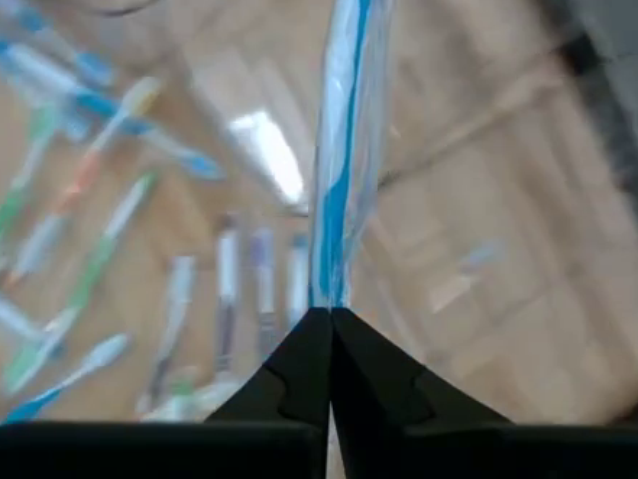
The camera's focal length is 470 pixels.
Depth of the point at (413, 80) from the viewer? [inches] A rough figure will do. about 16 inches
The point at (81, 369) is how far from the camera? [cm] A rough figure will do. about 33 centimetres
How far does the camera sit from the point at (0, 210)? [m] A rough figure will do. about 0.32 metres
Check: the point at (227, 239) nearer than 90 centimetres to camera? yes
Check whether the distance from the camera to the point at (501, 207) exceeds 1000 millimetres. no
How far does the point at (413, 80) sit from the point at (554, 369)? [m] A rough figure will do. about 0.28 metres
